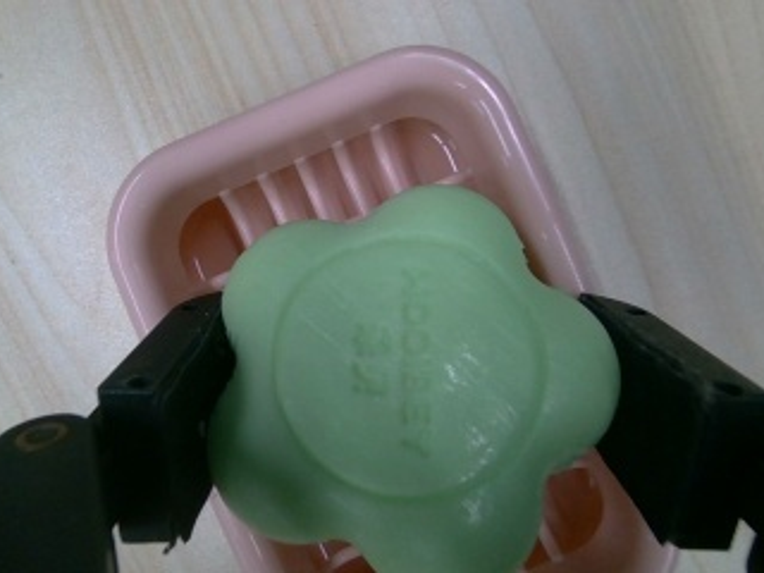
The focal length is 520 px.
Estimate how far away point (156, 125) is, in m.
0.132
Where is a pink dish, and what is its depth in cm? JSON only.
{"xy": [404, 125], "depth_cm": 11.0}
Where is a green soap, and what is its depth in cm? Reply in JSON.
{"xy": [421, 387], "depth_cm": 6.8}
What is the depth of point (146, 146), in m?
0.132
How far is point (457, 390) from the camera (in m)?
0.068
